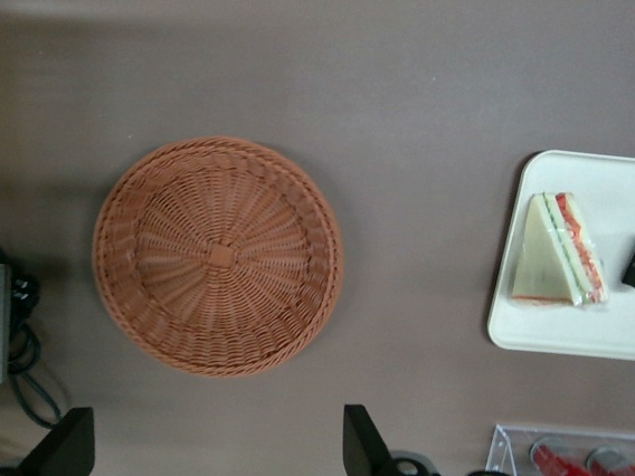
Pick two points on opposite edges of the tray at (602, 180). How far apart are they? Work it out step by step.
Actual size: about 26.9 cm
Edge pixels: (560, 352), (577, 153)
Apparent size = sqrt((577 - 560)^2 + (352 - 153)^2) = 200 px
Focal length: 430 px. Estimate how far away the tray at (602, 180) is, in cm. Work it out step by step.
Depth = focal length * actual size / apparent size = 430 * 26.9 / 200 = 57.8 cm
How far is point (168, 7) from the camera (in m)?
0.495
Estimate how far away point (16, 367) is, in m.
0.592
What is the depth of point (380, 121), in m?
0.523
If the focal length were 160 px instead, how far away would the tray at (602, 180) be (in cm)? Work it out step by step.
Depth = focal length * actual size / apparent size = 160 * 26.9 / 200 = 21.5 cm
